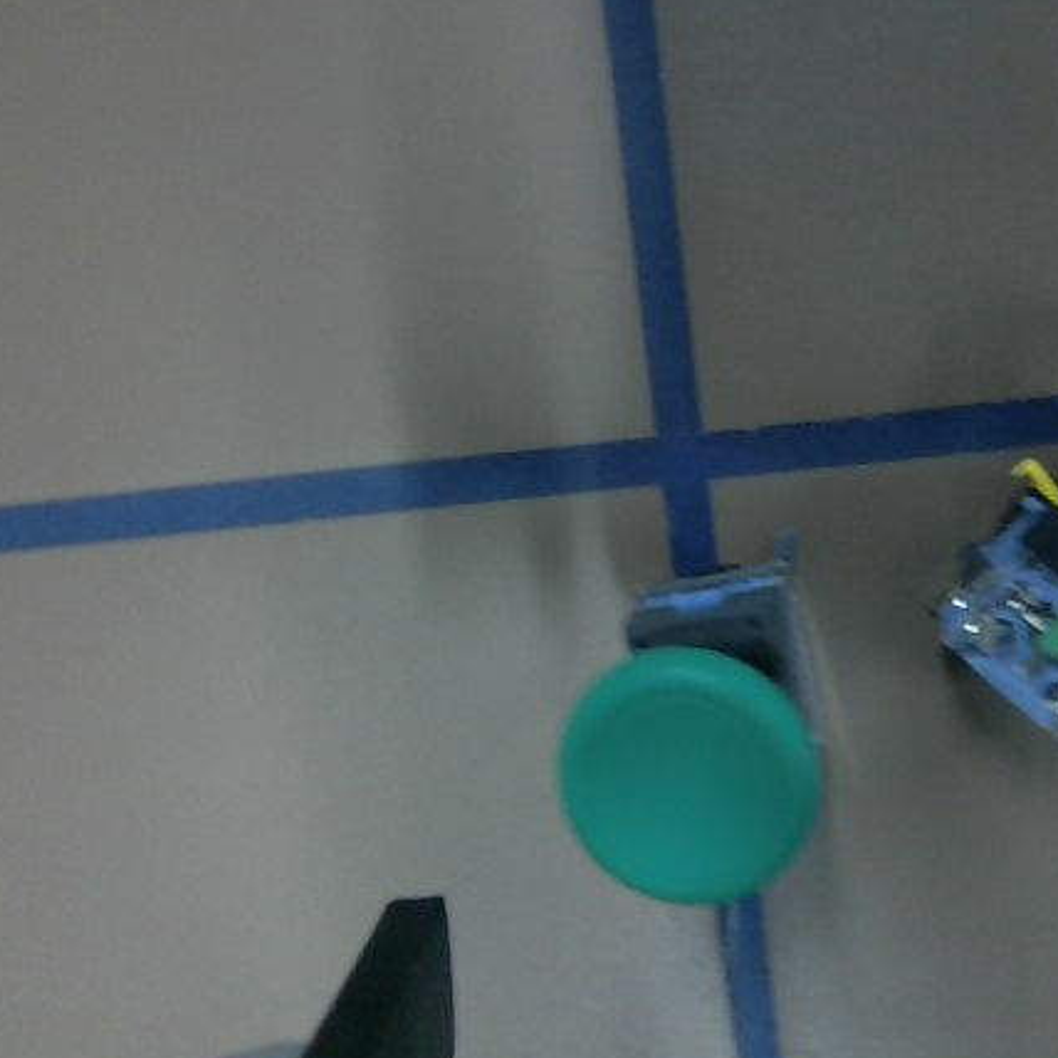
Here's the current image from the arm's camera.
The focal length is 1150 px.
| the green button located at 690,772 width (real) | 4 centimetres |
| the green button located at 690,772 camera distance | 16 centimetres |
